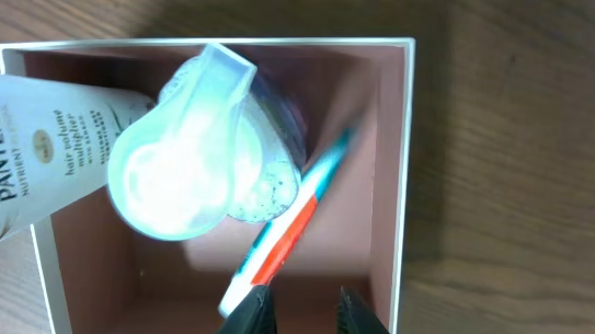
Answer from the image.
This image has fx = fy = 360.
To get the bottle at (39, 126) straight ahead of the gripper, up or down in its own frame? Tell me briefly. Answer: The gripper should go up.
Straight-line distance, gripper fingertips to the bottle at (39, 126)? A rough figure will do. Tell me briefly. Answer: Something like 0.13 metres.
